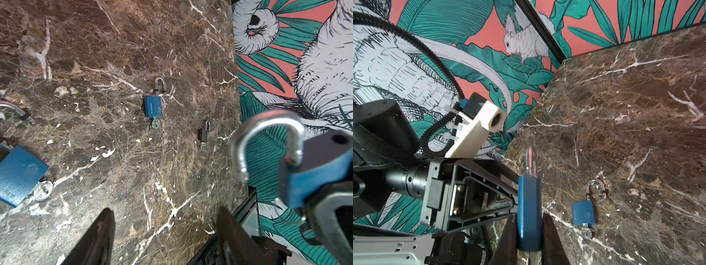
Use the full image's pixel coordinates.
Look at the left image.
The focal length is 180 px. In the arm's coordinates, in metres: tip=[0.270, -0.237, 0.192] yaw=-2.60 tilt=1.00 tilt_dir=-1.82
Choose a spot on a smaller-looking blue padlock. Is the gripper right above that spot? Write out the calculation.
Smaller-looking blue padlock: at (152, 107)
Where the gripper would land: (48, 178)
Gap right in the image ≈ 0.149 m
Gap up in the image ≈ 0.098 m
Image right, in the arm's axes = (cos(yaw), sin(yaw)) = (cos(-2.60), sin(-2.60)) = (-0.857, -0.516)
Image up, in the arm's axes = (-sin(yaw), cos(yaw)) = (0.516, -0.857)
Move = gap right × image right + gap up × image up = 0.149 × (-0.857, -0.516) + 0.098 × (0.516, -0.857) = (-0.077, -0.161) m
New position = tip + move = (0.270, -0.237) + (-0.077, -0.161) = (0.193, -0.398) m
Distance to move = √((-0.077)² + (-0.161)²) = 0.178 m
Lined up (within 0.02 m)? 0.178 ≥ 0.02, so no
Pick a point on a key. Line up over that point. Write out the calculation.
Key: at (43, 189)
Where the gripper would land: (48, 178)
Gap right in the image ≈ -0.006 m
Gap up in the image ≈ -0.010 m
Image right, in the arm's axes = (cos(yaw), sin(yaw)) = (cos(-2.60), sin(-2.60)) = (-0.857, -0.516)
Image up, in the arm's axes = (-sin(yaw), cos(yaw)) = (0.516, -0.857)
Move = gap right × image right + gap up × image up = -0.006 × (-0.857, -0.516) + (-0.010) × (0.516, -0.857) = (0.000, 0.012) m
New position = tip + move = (0.270, -0.237) + (0.000, 0.012) = (0.270, -0.225) m
Distance to move = √(0.000² + 0.012²) = 0.012 m
Lined up already (within 0.02 m)? 0.012 < 0.02, so yes
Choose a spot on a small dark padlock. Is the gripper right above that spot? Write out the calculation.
Small dark padlock: at (203, 135)
Where the gripper would land: (48, 178)
Gap right in the image ≈ 0.332 m
Gap up in the image ≈ 0.058 m
Image right, in the arm's axes = (cos(yaw), sin(yaw)) = (cos(-2.60), sin(-2.60)) = (-0.857, -0.516)
Image up, in the arm's axes = (-sin(yaw), cos(yaw)) = (0.516, -0.857)
Move = gap right × image right + gap up × image up = 0.332 × (-0.857, -0.516) + 0.058 × (0.516, -0.857) = (-0.255, -0.221) m
New position = tip + move = (0.270, -0.237) + (-0.255, -0.221) = (0.015, -0.458) m
Distance to move = √((-0.255)² + (-0.221)²) = 0.337 m
Lined up (within 0.02 m)? 0.337 ≥ 0.02, so no
